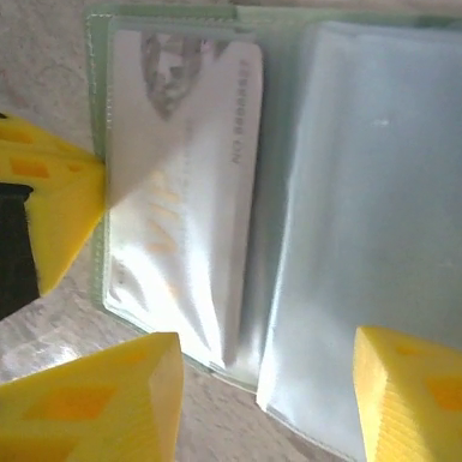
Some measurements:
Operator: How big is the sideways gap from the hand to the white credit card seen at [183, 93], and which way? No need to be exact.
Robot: 0.02 m left.
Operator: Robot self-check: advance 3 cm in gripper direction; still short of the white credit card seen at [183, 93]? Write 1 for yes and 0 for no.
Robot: 1
